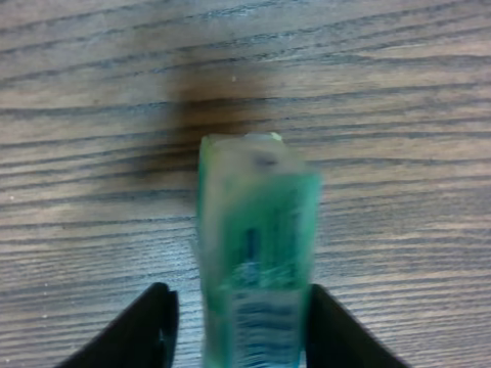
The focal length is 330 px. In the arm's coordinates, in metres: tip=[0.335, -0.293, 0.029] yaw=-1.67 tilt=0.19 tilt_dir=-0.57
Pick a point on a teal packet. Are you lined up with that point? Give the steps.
Teal packet: pixel (256, 294)
Spot straight below the gripper: (230, 302)
Gap right in the image: about 0.005 m
Gap up in the image: about 0.013 m
Image right, in the arm's axes = (cos(yaw), sin(yaw)) = (cos(-1.67), sin(-1.67)) = (-0.099, -0.995)
Image up, in the arm's axes = (-sin(yaw), cos(yaw)) = (0.995, -0.099)
Move = gap right * image right + gap up * image up = 0.005 * (-0.099, -0.995) + 0.013 * (0.995, -0.099) = (0.012, -0.006) m
Goal = tip + move = (0.335, -0.293) + (0.012, -0.006) = (0.347, -0.299) m
Length of the move = sqrt(0.012^2 + (-0.006)^2) = 0.013 m
Lined up (within 0.02 m)? 0.013 < 0.02, so yes
